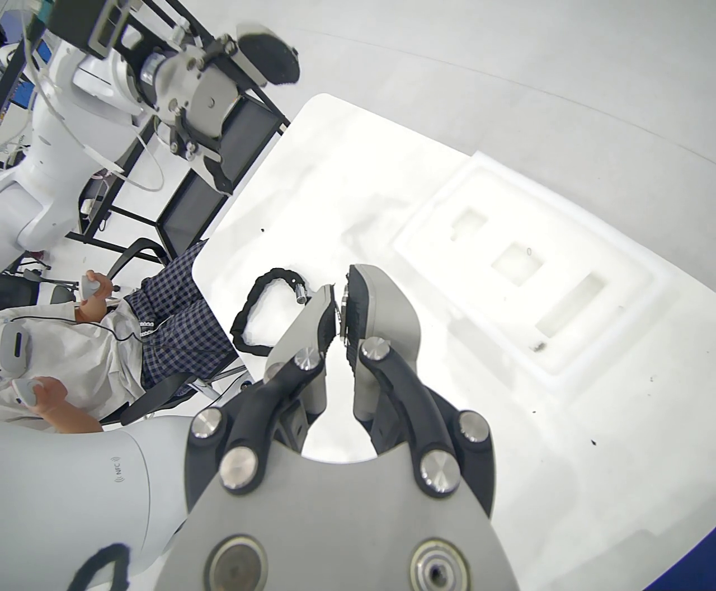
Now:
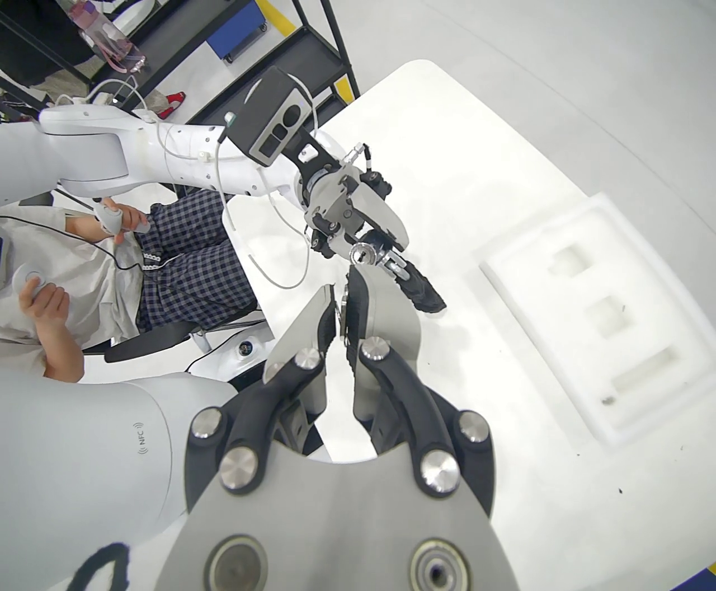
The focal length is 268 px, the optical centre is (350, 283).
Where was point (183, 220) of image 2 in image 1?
[167, 286]
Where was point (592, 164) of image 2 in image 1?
[535, 126]
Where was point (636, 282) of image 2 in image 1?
[535, 222]
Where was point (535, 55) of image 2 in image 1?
[455, 48]
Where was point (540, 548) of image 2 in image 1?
[522, 522]
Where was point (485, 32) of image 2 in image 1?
[406, 45]
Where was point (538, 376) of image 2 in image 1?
[472, 340]
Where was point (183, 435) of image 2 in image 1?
[160, 465]
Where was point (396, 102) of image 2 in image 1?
[306, 136]
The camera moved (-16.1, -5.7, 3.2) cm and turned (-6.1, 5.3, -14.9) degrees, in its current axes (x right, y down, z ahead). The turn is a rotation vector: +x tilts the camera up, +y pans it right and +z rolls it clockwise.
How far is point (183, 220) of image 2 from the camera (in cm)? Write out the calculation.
In image 1: (167, 286)
Lens distortion: small
With the camera's turn undone = (167, 286) rotated by (6.1, -5.3, 14.9) degrees = (135, 202)
Disparity in x = 135 - 183 = -48 px
Pixels from centre = 135 - 350 = -215 px
Depth = (focal length · move right - pixels from centre · move ahead) / disparity = (268 · (-16.1) - (-215) · 3.2) / (-48) = (-4314.8 - (-688)) / (-48) = -3626.8 / (-48) = 75.6 cm
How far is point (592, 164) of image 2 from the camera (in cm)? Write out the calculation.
In image 1: (535, 126)
Lens distortion: too large to triangulate
Depth by eye ≈ 95.2 cm
